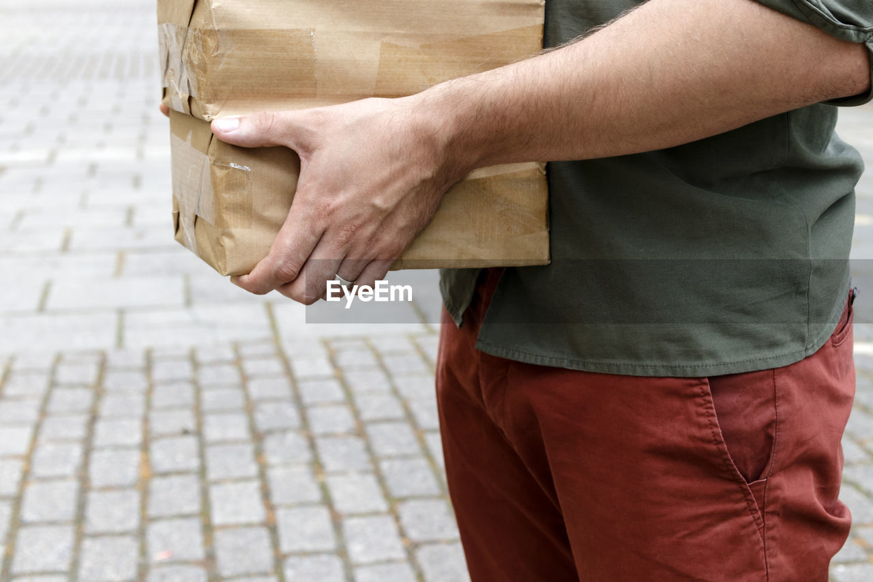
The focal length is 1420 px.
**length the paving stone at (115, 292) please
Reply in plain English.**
It measures roughly 0.9 feet.

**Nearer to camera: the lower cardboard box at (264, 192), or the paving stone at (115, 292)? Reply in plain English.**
The lower cardboard box.

